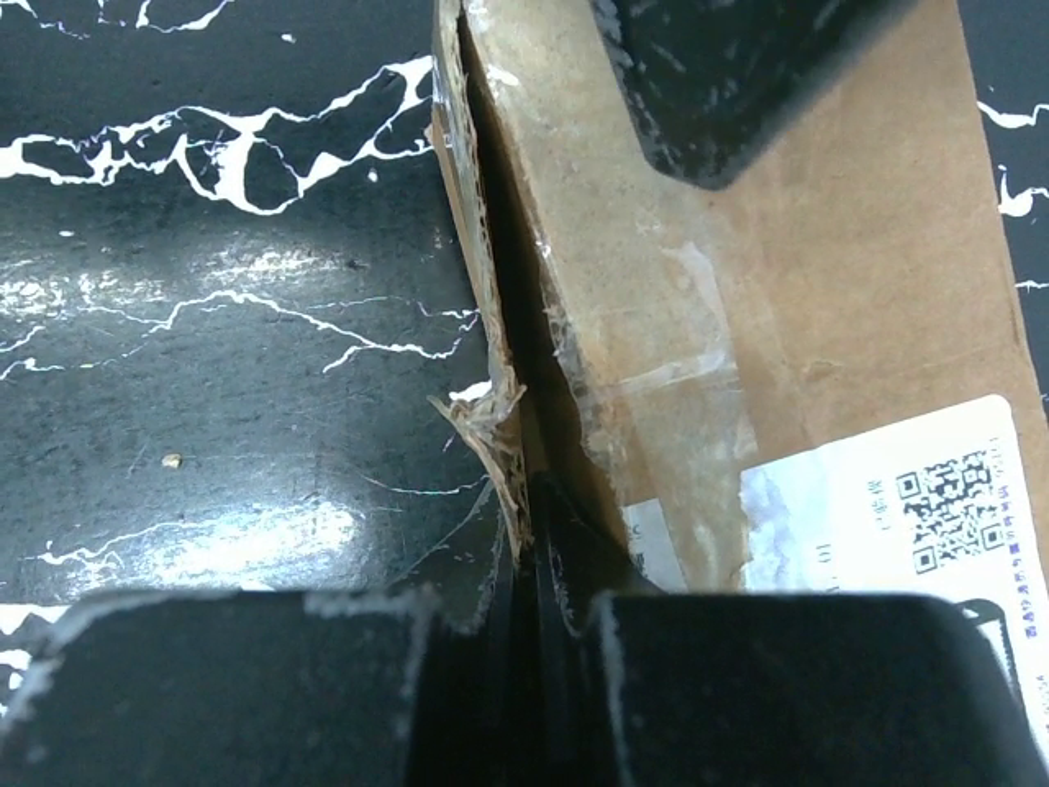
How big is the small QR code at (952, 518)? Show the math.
Physical span: about 1.5 cm
Edge pixels: (939, 464), (962, 558)
Span in pixels = sqrt((962 - 939)^2 + (558 - 464)^2) = 97 px
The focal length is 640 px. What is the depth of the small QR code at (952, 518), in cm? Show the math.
Depth = focal length * physical span / span in pixels = 640 * 1.5 / 97 = 9.9 cm
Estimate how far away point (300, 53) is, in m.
0.159
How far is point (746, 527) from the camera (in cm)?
9.3
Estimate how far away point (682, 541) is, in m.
0.091
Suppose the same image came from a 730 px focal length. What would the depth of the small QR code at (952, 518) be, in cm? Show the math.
Depth = focal length * physical span / span in pixels = 730 * 1.5 / 97 = 11.3 cm
